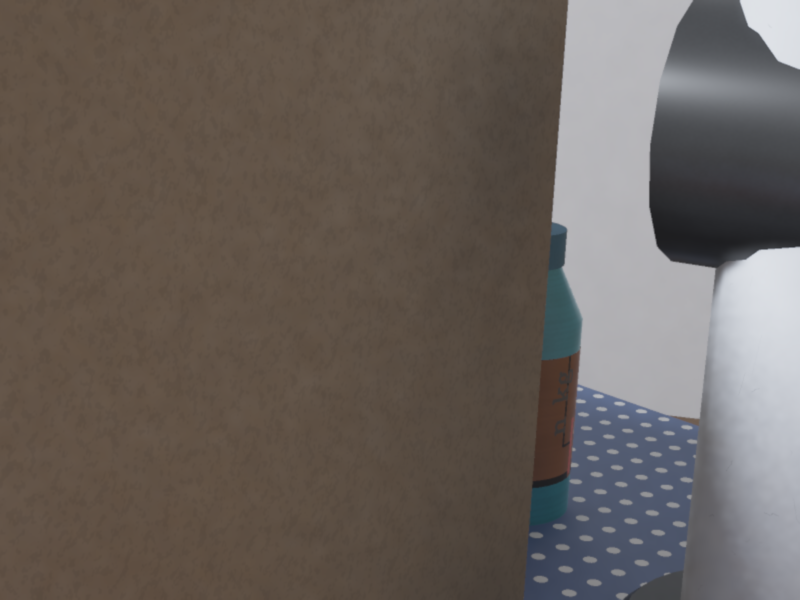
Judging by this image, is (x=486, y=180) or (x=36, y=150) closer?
(x=36, y=150)

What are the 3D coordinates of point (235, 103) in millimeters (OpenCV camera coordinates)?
(-34, -40, 302)

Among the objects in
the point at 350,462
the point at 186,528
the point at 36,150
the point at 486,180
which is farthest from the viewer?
the point at 486,180

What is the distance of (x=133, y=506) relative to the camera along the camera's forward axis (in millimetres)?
296

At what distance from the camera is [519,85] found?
16.08 inches

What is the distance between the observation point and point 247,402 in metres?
0.324

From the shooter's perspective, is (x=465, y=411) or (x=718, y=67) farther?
(x=465, y=411)

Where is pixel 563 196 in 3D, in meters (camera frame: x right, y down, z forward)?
(0.342, -0.216, 3.094)

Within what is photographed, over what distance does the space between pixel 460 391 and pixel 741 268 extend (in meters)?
0.088

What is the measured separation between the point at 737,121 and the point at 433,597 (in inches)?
6.37

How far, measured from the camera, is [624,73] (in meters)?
3.005

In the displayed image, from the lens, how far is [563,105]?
3047 mm

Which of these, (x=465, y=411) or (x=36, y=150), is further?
(x=465, y=411)

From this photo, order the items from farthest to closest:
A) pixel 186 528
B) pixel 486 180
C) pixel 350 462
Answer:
pixel 486 180 → pixel 350 462 → pixel 186 528

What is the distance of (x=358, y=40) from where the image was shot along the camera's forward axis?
336 millimetres

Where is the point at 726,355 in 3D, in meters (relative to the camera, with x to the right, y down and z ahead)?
(0.082, 0.014, 0.372)

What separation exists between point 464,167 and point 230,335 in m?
0.102

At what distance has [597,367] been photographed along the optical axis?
124.79 inches

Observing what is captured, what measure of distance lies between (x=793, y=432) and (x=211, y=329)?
0.484 ft

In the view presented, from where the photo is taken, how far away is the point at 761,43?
347 millimetres

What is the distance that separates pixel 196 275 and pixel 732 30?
0.143 m

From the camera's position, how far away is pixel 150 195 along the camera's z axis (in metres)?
0.284

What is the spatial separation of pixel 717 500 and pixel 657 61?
269.5cm
